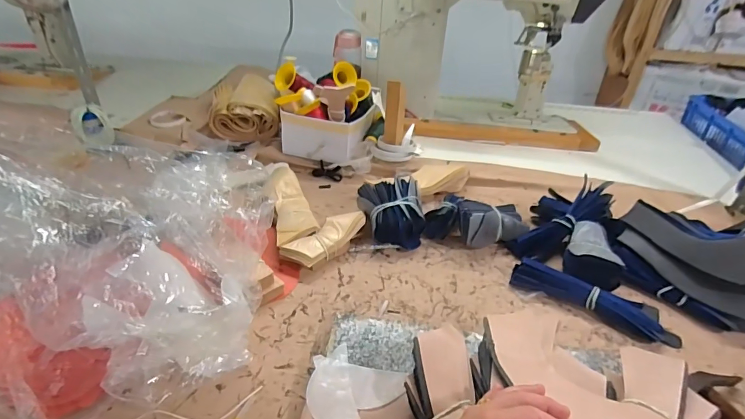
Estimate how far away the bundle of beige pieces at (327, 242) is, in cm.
66.8
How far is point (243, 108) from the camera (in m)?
0.940
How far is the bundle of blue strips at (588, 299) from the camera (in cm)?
58.9
